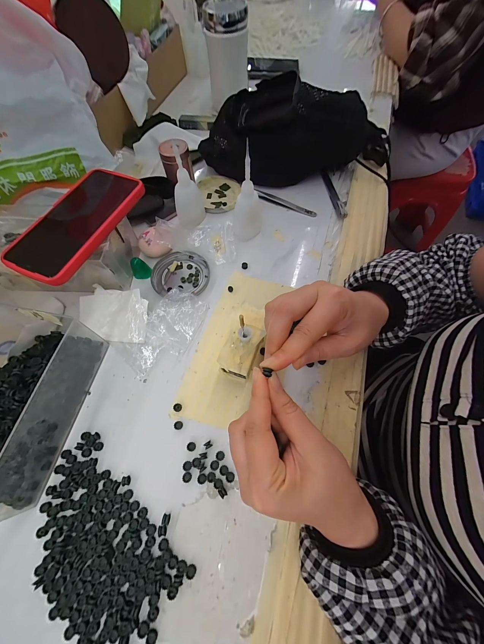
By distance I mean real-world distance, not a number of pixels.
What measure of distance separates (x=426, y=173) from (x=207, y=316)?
40.52 inches

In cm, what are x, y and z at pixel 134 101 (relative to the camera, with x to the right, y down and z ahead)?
(-19.7, -40.4, 44.3)

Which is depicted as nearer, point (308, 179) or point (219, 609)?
point (219, 609)

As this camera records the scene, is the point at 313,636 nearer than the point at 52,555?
Yes

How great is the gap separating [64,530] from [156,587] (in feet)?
0.33

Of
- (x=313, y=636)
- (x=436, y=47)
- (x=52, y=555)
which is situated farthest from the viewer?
(x=436, y=47)

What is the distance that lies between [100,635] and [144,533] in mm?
69

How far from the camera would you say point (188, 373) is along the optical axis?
28.4cm

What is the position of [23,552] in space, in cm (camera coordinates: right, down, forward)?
(-19.6, 20.6, 21.6)

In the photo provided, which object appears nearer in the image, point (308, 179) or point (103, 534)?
point (103, 534)

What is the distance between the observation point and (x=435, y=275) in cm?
29.6

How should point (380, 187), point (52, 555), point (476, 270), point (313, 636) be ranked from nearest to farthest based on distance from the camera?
point (313, 636), point (52, 555), point (476, 270), point (380, 187)

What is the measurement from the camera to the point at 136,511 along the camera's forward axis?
0.23 metres

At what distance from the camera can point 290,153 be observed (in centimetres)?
36.6

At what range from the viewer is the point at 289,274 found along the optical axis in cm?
34.0

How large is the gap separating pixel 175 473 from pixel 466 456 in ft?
0.82

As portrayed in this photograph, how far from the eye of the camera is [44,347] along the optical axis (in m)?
0.27

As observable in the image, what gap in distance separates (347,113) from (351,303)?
1.052ft

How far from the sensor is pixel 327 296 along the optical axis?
0.648 ft

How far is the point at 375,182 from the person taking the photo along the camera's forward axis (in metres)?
0.40

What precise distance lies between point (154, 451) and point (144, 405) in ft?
0.16

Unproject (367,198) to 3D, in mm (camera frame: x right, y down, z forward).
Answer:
(202, -199, 389)

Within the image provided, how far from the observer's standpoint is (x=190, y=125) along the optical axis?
48.8cm
